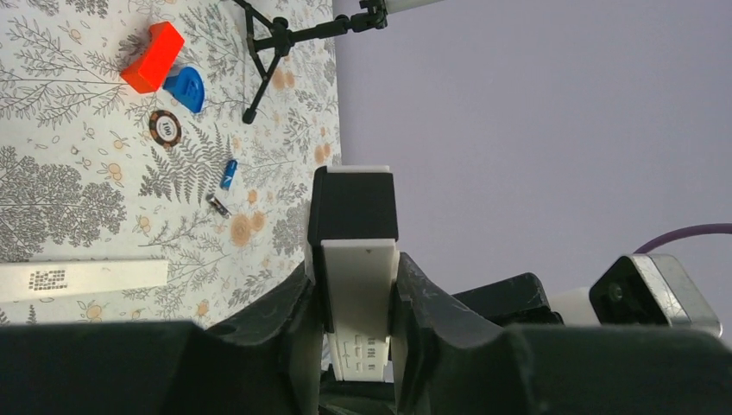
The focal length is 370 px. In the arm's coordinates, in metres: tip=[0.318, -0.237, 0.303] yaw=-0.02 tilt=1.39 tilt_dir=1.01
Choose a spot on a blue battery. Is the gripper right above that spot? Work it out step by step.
Blue battery: pixel (230, 170)
Going straight down, the gripper lands: left of the picture
Error right in the picture ≈ 0.253 m
Error up in the picture ≈ 0.114 m
Picture right, in the arm's axes = (cos(yaw), sin(yaw)) = (cos(-0.02), sin(-0.02)) = (1.000, -0.020)
Picture up, in the arm's axes = (-sin(yaw), cos(yaw)) = (0.020, 1.000)
Move = error right × picture right + error up × picture up = 0.253 × (1.000, -0.020) + 0.114 × (0.020, 1.000) = (0.255, 0.109) m
New position = tip + move = (0.318, -0.237) + (0.255, 0.109) = (0.573, -0.128) m
Distance to move = √(0.255² + 0.109²) = 0.277 m
Lined up (within 0.02 m)? 0.277 ≥ 0.02, so no
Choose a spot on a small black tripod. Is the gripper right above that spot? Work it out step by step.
Small black tripod: pixel (364, 21)
Going straight down, the gripper lands: left of the picture
Error right in the picture ≈ 0.265 m
Error up in the picture ≈ 0.296 m
Picture right, in the arm's axes = (cos(yaw), sin(yaw)) = (cos(-0.02), sin(-0.02)) = (1.000, -0.020)
Picture up, in the arm's axes = (-sin(yaw), cos(yaw)) = (0.020, 1.000)
Move = error right × picture right + error up × picture up = 0.265 × (1.000, -0.020) + 0.296 × (0.020, 1.000) = (0.271, 0.291) m
New position = tip + move = (0.318, -0.237) + (0.271, 0.291) = (0.589, 0.054) m
Distance to move = √(0.271² + 0.291²) = 0.398 m
Lined up (within 0.02 m)? 0.398 ≥ 0.02, so no
